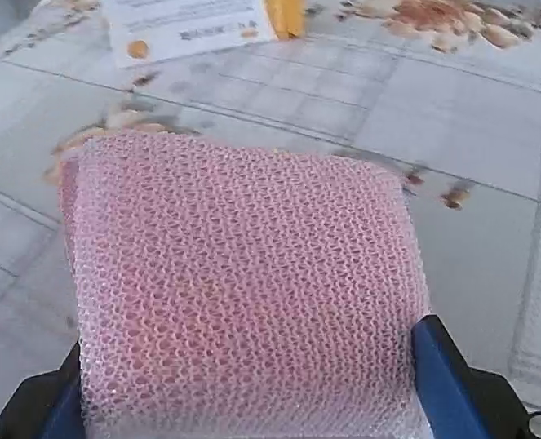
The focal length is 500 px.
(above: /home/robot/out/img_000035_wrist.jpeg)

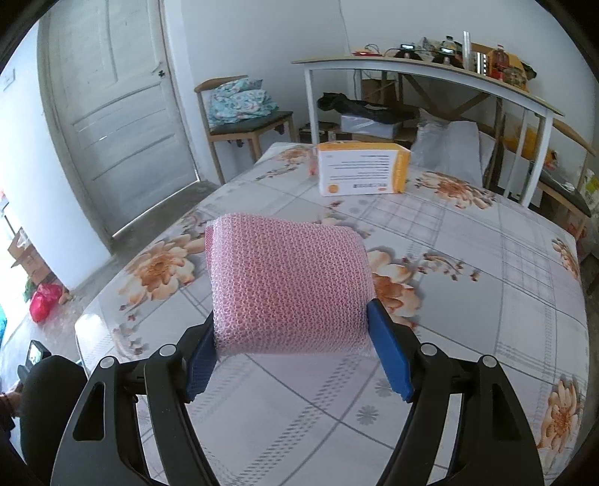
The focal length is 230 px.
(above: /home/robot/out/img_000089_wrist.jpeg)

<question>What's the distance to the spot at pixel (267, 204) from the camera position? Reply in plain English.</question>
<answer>Roughly 32.5 centimetres.</answer>
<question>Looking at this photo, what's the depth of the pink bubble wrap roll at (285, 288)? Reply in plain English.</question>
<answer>The depth is 11.5 centimetres.</answer>
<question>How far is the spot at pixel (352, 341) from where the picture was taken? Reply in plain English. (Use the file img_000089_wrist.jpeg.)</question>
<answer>The spot at pixel (352, 341) sits about 11.0 centimetres away.</answer>
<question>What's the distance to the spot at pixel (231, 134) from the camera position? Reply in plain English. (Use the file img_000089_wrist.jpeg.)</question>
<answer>That's 105.1 centimetres.</answer>
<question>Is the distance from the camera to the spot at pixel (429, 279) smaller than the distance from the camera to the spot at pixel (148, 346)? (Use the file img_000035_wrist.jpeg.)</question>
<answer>No.</answer>
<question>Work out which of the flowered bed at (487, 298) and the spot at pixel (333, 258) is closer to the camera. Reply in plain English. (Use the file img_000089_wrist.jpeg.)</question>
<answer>The spot at pixel (333, 258) is the nearer one.</answer>
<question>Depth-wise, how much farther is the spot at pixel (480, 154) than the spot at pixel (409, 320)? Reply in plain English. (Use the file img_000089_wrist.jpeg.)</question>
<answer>Depth difference is 80.1 centimetres.</answer>
